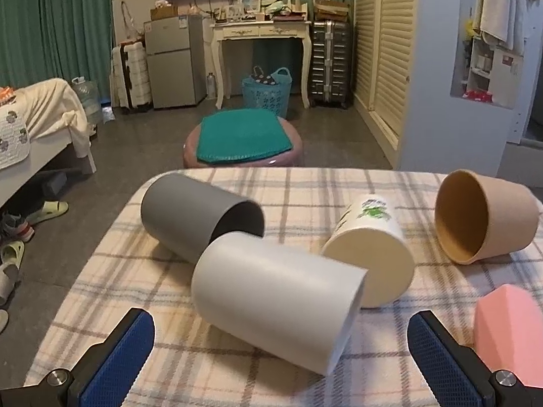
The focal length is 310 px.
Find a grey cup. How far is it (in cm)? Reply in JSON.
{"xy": [183, 212], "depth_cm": 23.7}
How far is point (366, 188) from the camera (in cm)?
37.3
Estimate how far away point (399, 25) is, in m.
1.22
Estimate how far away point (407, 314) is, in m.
0.22
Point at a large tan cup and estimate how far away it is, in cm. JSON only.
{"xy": [503, 214], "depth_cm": 21.8}
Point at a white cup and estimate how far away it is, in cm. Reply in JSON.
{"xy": [368, 237], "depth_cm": 20.1}
